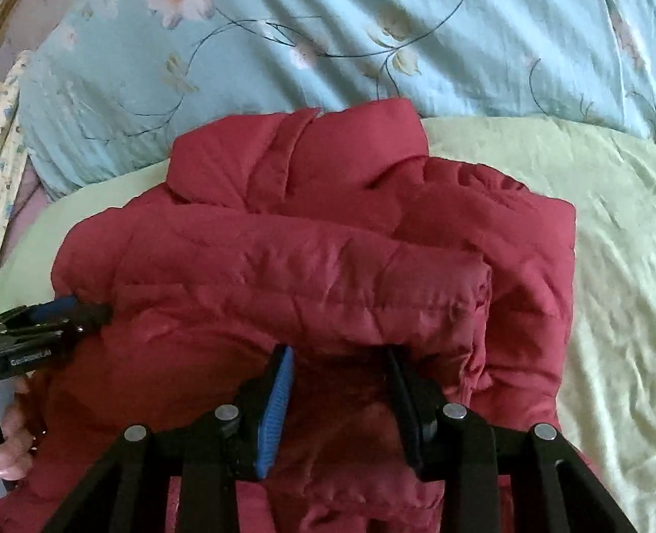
<question>Which one is farther, camera-wise: point (566,264) or point (382,107)? Format: JSON</question>
<answer>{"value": "point (382,107)"}</answer>
<question>Which one is farther, camera-wise: point (145,166) or point (176,343)? Format: JSON</question>
<answer>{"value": "point (145,166)"}</answer>
<question>Which one is farther, camera-wise: point (130,440) or point (546,78)? Format: JSON</question>
<answer>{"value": "point (546,78)"}</answer>
<question>How far away does point (564,427) sit from the point where this was shot? [centimeters] Format: JSON</question>
<answer>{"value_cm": 12.1}</answer>
<question>How much is the distance from point (145,166) to point (566,264)? [centimeters] Format: JSON</question>
<answer>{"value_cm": 54.8}</answer>
<question>Measure the straight-line distance from point (546,78) to point (564,427). [centimeters] Format: JSON</question>
<answer>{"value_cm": 33.3}</answer>
<question>Give the 3D distance separating point (382,107) and point (130,440). [centimeters] Format: JSON</question>
<answer>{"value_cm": 27.1}</answer>
